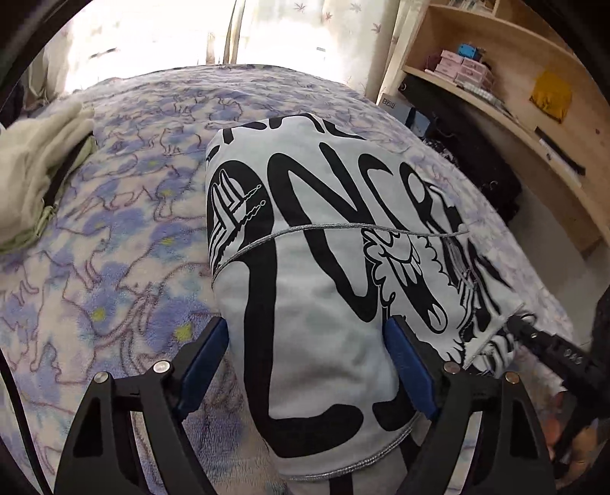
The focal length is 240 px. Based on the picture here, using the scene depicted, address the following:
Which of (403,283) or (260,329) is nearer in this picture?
(260,329)

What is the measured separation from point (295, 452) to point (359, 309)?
0.240 ft

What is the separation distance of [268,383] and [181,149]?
0.32 meters

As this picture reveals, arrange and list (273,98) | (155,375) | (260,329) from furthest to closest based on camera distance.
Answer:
(273,98) → (260,329) → (155,375)

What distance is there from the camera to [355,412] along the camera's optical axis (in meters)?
0.08

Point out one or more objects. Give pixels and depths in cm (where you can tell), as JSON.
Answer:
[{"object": "printed garment", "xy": [324, 274], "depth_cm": 10.9}, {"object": "cream-coloured cloth", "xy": [34, 171]}, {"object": "purple-and-blue fleece blanket", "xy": [126, 236], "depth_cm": 17.6}]

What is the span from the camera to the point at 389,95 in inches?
39.23

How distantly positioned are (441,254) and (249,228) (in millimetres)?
148

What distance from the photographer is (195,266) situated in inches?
7.01

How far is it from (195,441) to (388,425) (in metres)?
0.11

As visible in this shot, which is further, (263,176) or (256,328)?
(263,176)

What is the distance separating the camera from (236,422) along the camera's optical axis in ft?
0.37

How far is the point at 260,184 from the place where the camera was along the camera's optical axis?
140mm

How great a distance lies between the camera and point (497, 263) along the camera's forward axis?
0.973 feet

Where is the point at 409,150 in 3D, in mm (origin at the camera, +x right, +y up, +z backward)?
(240, 246, -453)

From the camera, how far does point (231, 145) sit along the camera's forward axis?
6.70 inches

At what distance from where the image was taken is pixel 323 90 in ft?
2.08

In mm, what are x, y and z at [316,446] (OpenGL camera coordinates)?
(5, -78, -74)
